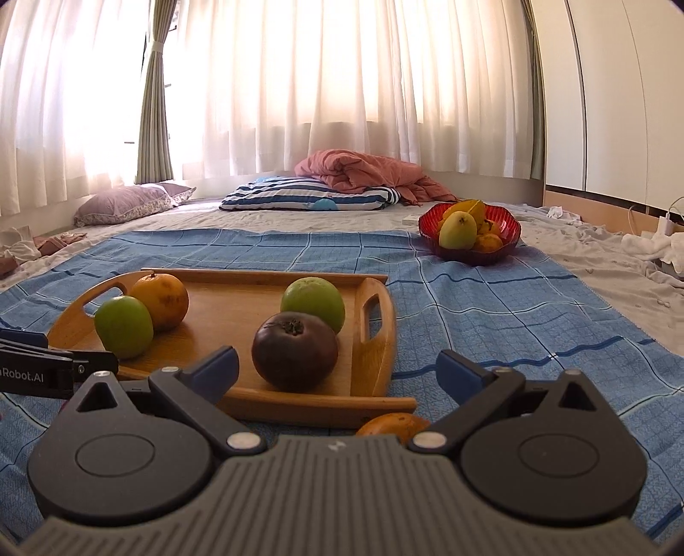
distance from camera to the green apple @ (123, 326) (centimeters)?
22.5 cm
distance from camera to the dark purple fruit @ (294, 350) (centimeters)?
21.1 cm
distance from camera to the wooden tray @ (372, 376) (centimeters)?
21.6 cm
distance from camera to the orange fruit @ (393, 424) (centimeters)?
13.8 cm
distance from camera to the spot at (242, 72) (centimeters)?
149.7 cm
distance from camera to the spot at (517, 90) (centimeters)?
141.8 cm
